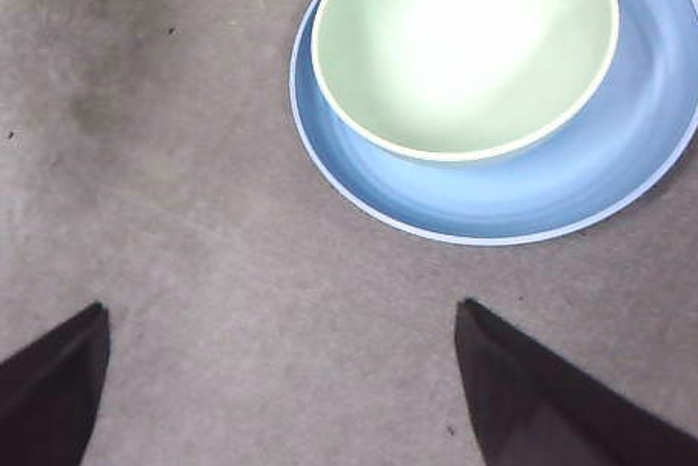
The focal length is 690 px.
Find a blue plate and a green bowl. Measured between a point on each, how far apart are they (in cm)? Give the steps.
Blue plate: at (638, 131), depth ≈ 33.2 cm
Green bowl: at (465, 31), depth ≈ 38.5 cm
Difference in the image plane ≈ 8.9 cm
Depth difference = 38.5 − 33.2 = 5.3 cm
Total distance = √(difference in the image plane² + depth difference²) = √(8.9² + 5.3²) = 10.4 cm
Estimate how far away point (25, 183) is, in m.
0.425
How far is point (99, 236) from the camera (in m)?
0.396
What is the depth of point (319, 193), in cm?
37.1
